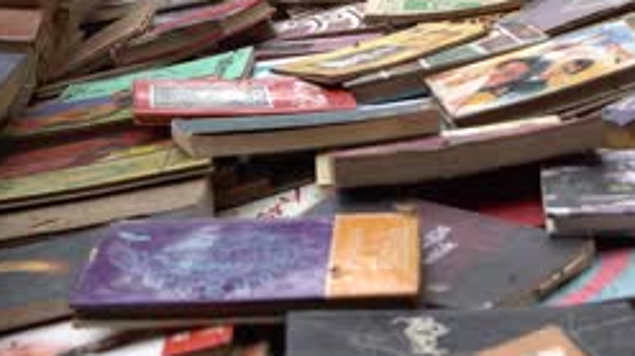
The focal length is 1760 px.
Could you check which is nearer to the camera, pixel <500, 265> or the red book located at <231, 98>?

That's pixel <500, 265>.

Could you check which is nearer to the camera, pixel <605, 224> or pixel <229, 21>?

That's pixel <605, 224>.

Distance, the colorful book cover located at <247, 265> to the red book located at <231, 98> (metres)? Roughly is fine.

Estimated: 0.3 meters.

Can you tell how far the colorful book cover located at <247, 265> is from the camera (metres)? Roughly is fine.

Close to 1.2 meters.

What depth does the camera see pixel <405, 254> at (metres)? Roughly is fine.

Roughly 1.2 meters from the viewpoint.

